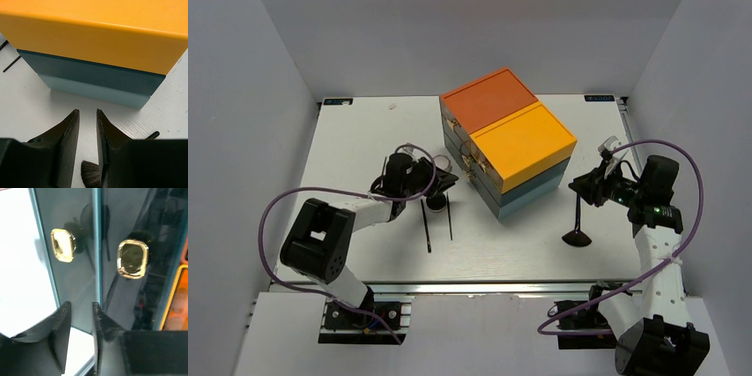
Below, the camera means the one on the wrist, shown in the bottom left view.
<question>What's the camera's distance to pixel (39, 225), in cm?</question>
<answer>About 20.2 cm</answer>
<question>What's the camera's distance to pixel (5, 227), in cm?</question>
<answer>About 16.7 cm</answer>
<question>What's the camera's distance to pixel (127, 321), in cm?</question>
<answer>About 22.2 cm</answer>
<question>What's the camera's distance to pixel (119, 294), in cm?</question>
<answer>About 20.3 cm</answer>
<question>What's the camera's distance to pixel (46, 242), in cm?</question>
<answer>About 21.3 cm</answer>
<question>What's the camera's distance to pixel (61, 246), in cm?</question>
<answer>About 18.9 cm</answer>
